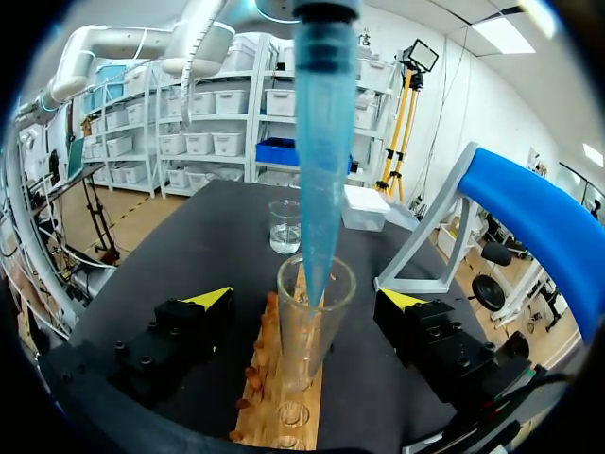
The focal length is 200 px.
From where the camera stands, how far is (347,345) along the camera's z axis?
0.725ft

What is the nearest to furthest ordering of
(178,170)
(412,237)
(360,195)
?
(412,237) → (360,195) → (178,170)

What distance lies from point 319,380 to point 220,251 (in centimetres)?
29.7

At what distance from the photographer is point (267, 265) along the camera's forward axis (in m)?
0.339

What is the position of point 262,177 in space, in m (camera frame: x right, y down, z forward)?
(-0.463, -0.458, 2.023)

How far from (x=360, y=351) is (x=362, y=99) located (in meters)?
1.578

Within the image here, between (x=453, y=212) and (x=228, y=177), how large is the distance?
2821mm

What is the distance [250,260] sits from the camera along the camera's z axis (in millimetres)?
342

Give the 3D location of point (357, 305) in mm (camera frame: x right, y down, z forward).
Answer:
(79, 131, 282)

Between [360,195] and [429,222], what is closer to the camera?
[429,222]

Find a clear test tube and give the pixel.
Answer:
(311, 326)

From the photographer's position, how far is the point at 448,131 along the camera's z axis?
6.135ft

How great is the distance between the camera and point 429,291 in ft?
1.000

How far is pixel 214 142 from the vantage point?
5.940 ft

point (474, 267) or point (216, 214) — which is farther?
point (474, 267)

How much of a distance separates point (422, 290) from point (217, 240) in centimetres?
40.7

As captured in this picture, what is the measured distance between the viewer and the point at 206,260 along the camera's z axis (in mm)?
322

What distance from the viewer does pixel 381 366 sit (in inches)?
7.54
